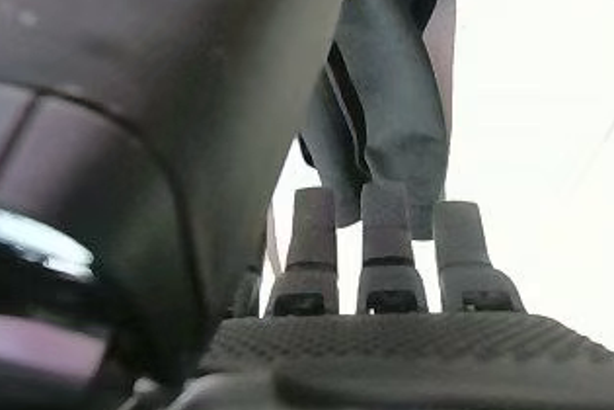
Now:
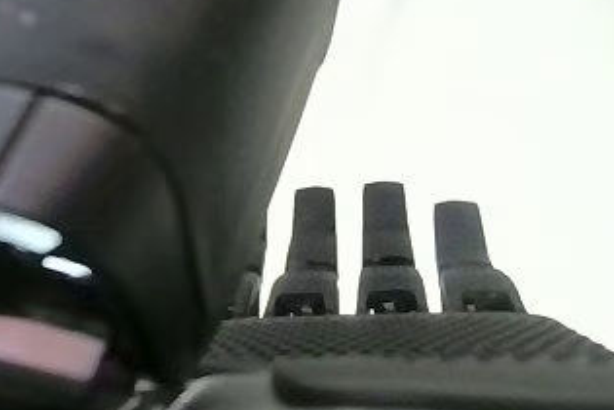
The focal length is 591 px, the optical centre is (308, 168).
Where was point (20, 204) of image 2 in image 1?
on the gripper
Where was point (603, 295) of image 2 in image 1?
out of view
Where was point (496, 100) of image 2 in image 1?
out of view
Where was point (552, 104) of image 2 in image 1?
out of view
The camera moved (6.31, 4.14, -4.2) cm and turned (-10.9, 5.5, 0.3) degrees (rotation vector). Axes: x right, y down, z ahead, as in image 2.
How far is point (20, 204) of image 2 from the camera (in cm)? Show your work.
In image 1: it moves with the camera, so can't triangulate
Depth by eye ≈ 4.8 cm
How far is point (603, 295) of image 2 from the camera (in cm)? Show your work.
In image 1: out of view, so can't triangulate
Depth by eye ≈ 29.7 cm
